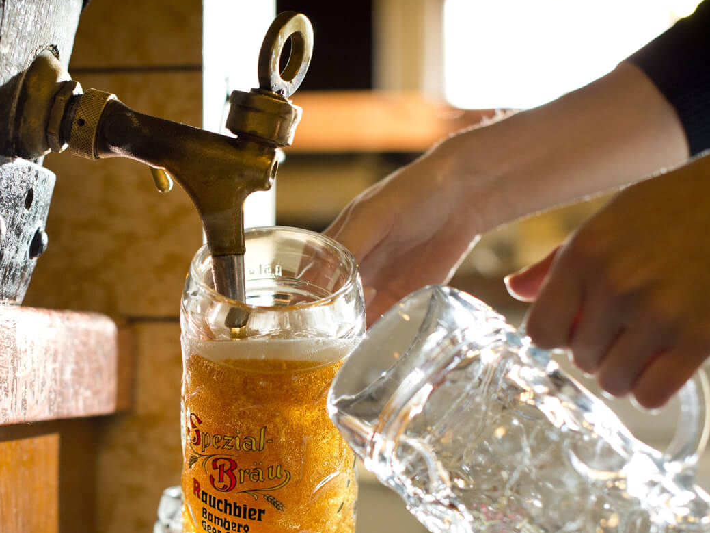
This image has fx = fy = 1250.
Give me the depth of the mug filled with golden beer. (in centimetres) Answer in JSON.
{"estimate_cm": 53.2}
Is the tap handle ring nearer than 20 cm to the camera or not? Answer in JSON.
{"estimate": false}
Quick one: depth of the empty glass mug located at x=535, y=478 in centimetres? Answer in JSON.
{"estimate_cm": 52.2}
